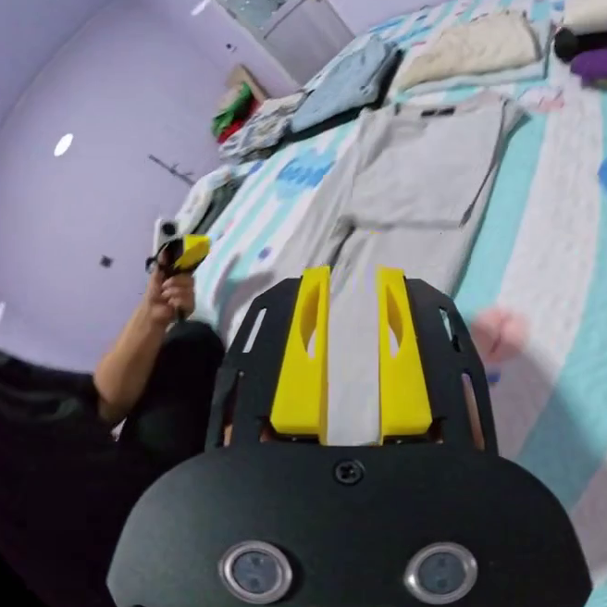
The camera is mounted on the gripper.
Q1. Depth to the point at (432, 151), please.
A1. approximately 31.0 centimetres

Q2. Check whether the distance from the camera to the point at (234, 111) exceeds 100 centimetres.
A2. yes

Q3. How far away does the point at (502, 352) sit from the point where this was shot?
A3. approximately 17.7 centimetres

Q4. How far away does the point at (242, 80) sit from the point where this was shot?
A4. approximately 192.9 centimetres

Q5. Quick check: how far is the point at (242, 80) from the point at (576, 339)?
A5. approximately 291.1 centimetres

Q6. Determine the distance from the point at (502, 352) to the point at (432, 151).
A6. approximately 30.1 centimetres

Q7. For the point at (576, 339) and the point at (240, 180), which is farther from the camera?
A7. the point at (240, 180)

